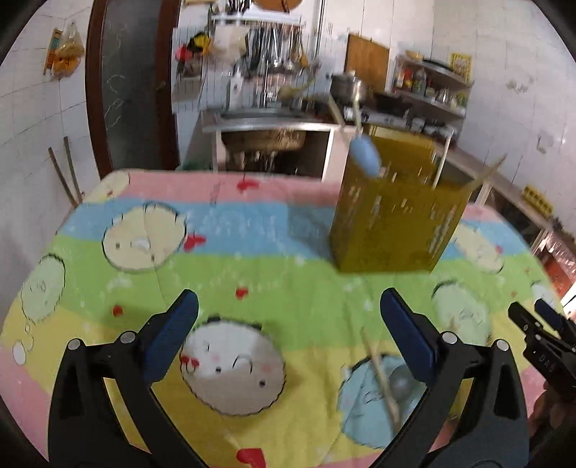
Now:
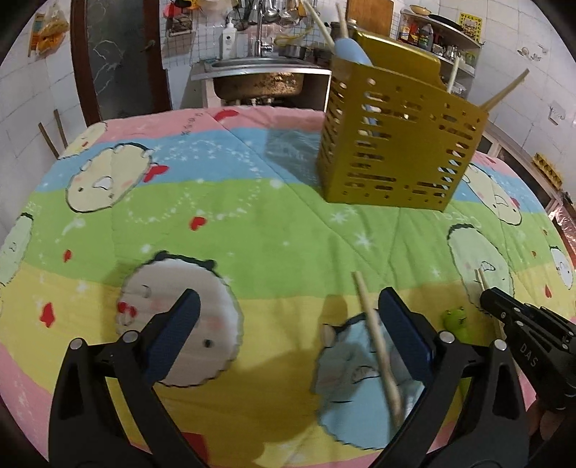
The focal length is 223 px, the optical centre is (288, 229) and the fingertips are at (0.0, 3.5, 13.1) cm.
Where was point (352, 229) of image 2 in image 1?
[360, 295]
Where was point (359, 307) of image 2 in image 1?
[366, 352]
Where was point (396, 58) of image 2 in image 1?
[398, 149]
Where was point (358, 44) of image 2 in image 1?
[367, 142]
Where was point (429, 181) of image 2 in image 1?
[419, 252]
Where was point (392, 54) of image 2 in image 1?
[394, 146]
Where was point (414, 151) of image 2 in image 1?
[408, 233]
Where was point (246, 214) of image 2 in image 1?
[280, 286]
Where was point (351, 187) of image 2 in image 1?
[359, 262]
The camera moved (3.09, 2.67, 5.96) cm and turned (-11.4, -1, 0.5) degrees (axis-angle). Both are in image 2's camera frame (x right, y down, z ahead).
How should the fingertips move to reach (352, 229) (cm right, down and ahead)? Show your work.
In image 1: (360, 295)
Lens distortion: too large to triangulate
Depth ≈ 18.5 cm
Right of the camera ≈ 5.5 cm
Down from the camera ≈ 0.1 cm
Offset = (right, down, depth) − fingertips = (5.5, 0.1, 18.5) − (0.0, 3.5, 13.1) = (5.5, -3.4, 5.4) cm
Between the fingers? no
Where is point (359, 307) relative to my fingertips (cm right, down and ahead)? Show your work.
In image 1: (366, 352)
Lens distortion: too large to triangulate
Depth ≈ 14.0 cm
Right of the camera ≈ 4.8 cm
Down from the camera ≈ 5.4 cm
Offset = (right, down, depth) − fingertips = (4.8, 5.4, 14.0) − (0.0, 3.5, 13.1) = (4.8, 1.9, 0.9) cm
Between the fingers? no
